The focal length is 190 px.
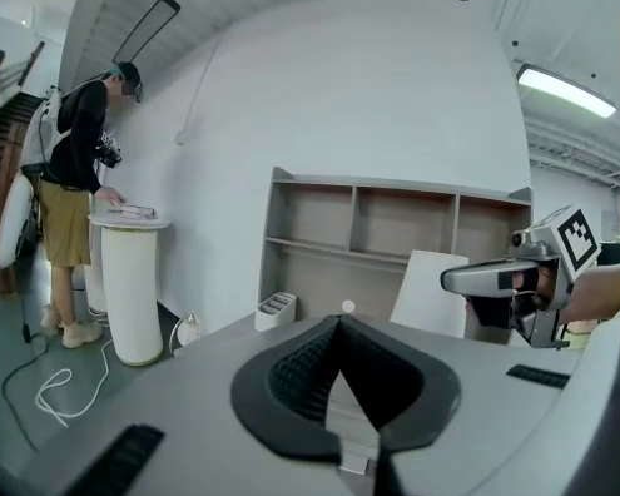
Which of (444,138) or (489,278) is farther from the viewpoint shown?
(444,138)

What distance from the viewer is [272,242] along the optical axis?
0.738 metres

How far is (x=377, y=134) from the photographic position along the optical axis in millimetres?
629

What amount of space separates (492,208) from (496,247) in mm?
140

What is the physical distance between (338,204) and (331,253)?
192 millimetres

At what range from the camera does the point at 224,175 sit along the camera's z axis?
3.123 feet

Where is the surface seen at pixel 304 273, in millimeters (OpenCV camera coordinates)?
(-21, 106, 785)

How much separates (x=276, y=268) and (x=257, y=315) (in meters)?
0.200

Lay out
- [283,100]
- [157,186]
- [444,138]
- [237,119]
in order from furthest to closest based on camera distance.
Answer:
[157,186] > [237,119] > [283,100] > [444,138]

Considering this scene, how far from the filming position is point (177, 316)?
1223mm

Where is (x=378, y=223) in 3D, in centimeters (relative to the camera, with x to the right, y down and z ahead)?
(25.2, -8.8, 65.8)

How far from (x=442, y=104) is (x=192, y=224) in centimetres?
143.3

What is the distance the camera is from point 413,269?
1.074ft

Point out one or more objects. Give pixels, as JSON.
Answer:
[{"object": "person", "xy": [78, 178]}, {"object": "white round pedestal", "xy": [133, 286]}]

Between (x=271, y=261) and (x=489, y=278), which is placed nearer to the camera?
(x=489, y=278)

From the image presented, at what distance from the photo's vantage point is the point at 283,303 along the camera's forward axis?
76.1 centimetres

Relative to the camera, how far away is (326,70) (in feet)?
2.257

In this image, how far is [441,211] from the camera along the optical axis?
0.561 m
